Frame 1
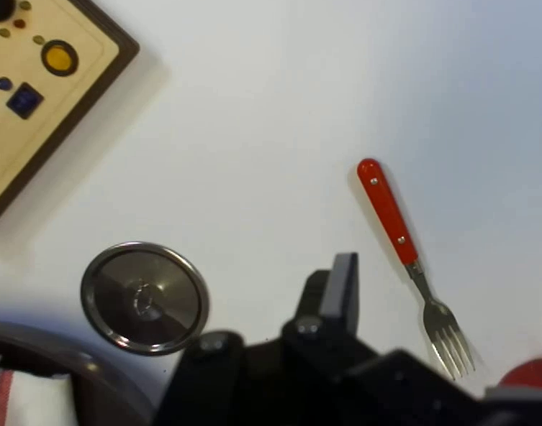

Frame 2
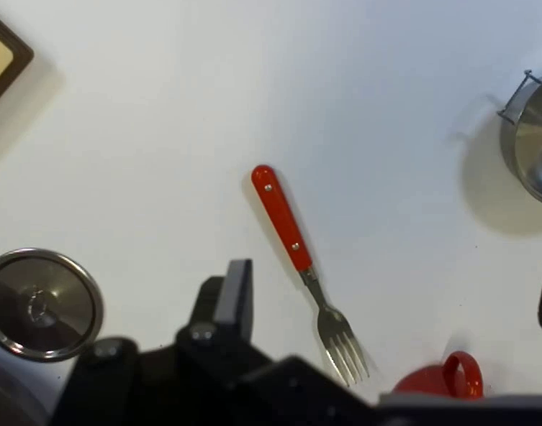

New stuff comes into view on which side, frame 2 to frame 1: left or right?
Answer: left
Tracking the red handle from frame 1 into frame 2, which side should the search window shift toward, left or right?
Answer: left
